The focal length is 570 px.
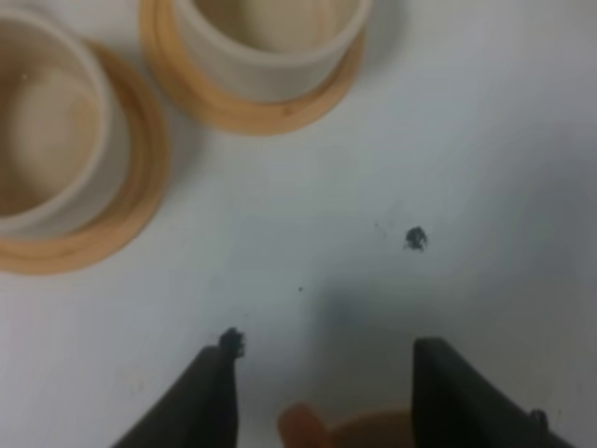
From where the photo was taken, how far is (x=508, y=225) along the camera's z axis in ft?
0.660

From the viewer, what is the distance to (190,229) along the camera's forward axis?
0.182 meters

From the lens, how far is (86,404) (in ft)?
0.306

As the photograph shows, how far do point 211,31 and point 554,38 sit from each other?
0.436 ft

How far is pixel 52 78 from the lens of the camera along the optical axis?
170 millimetres

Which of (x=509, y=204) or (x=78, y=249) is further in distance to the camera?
(x=509, y=204)

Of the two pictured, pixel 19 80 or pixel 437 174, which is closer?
pixel 19 80

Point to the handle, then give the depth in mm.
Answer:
[303,430], 183 mm

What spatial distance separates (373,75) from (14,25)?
0.110 metres

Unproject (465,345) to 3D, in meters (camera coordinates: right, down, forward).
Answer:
(0.056, 0.041, 0.195)

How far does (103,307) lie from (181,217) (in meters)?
0.037

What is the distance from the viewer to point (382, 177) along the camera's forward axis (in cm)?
19.4

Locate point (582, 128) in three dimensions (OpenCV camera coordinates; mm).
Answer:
(103, -35, 209)

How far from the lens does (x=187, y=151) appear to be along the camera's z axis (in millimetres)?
184

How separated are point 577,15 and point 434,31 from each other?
0.057 meters

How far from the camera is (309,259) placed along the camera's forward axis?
0.617 feet

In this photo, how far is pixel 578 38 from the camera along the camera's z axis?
21.1cm
